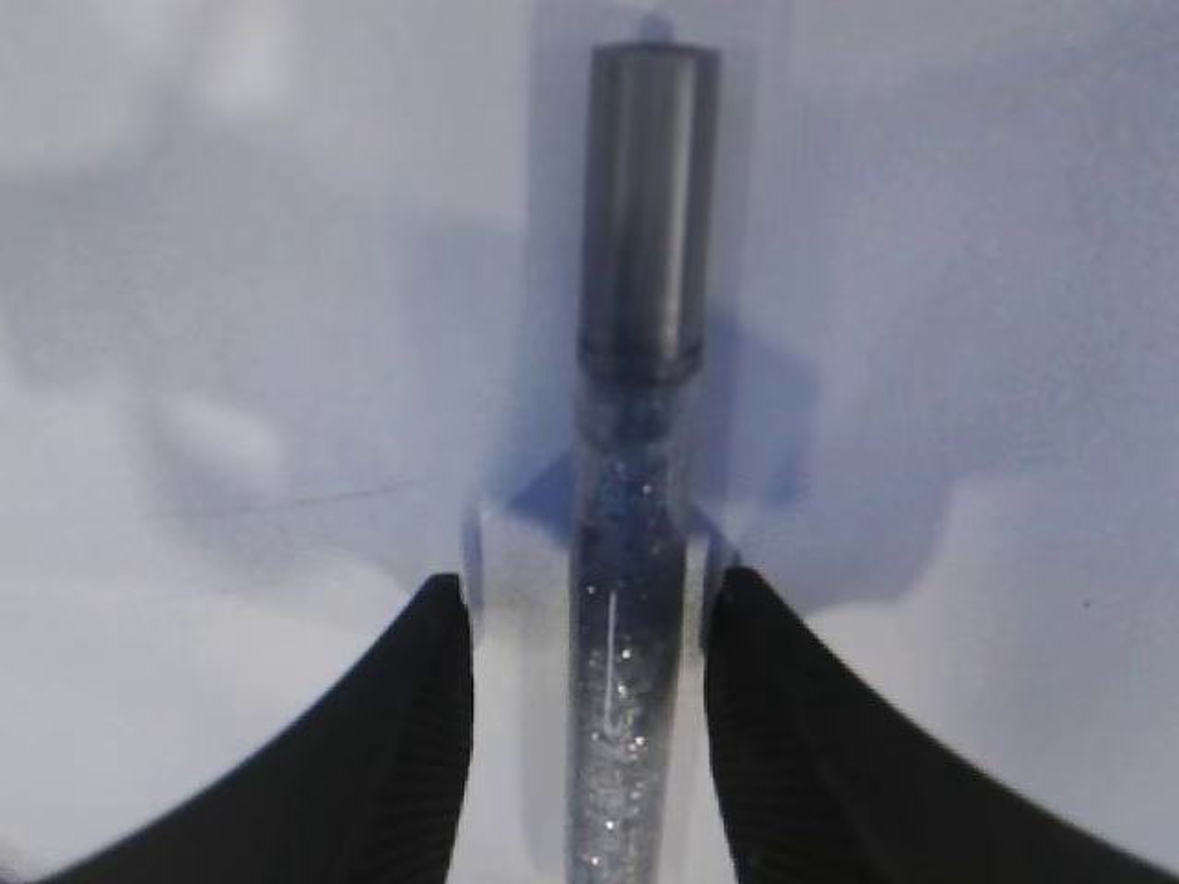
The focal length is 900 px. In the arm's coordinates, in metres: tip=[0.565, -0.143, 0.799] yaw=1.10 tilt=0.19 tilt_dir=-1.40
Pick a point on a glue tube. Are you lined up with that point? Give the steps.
Glue tube: at (638, 553)
Going straight down, the gripper lands at: (584, 597)
Gap right in the image ≈ 0.008 m
Gap up in the image ≈ 0.013 m
Image right, in the arm's axes = (cos(yaw), sin(yaw)) = (cos(1.10), sin(1.10)) = (0.454, 0.891)
Image up, in the arm's axes = (-sin(yaw), cos(yaw)) = (-0.891, 0.454)
Move = gap right × image right + gap up × image up = 0.008 × (0.454, 0.891) + 0.013 × (-0.891, 0.454) = (-0.008, 0.013) m
Target = tip + move = (0.565, -0.143) + (-0.008, 0.013) = (0.557, -0.130) m
Length of the move = √((-0.008)² + 0.013²) = 0.015 m
Lined up (within 0.02 m)? 0.015 < 0.02, so yes
